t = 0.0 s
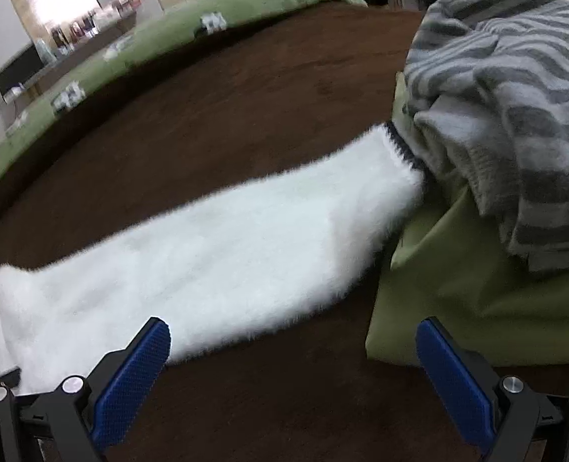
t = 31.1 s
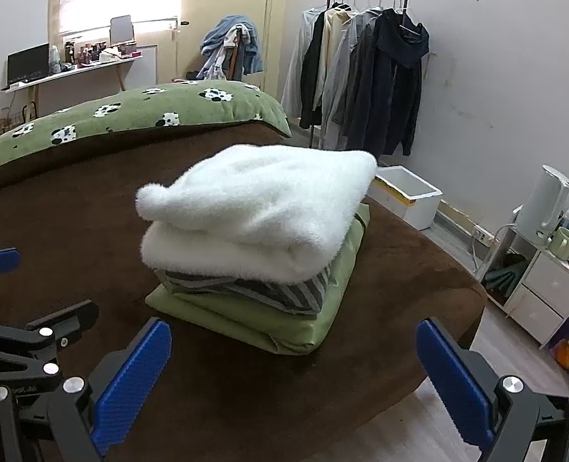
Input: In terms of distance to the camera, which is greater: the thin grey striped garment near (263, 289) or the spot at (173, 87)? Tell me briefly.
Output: The spot at (173, 87) is further.
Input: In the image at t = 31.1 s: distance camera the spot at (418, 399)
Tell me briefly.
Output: 679 mm from the camera.
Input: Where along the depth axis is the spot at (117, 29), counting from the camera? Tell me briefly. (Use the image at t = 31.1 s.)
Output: The spot at (117, 29) sits about 1614 mm away.
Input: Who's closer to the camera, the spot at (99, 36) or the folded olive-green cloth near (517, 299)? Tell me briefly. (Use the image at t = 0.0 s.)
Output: The folded olive-green cloth near (517, 299) is nearer the lens.
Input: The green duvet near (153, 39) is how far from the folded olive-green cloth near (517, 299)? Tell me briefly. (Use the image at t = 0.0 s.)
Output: It's about 792 mm.
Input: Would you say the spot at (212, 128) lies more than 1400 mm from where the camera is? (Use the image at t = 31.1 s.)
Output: no
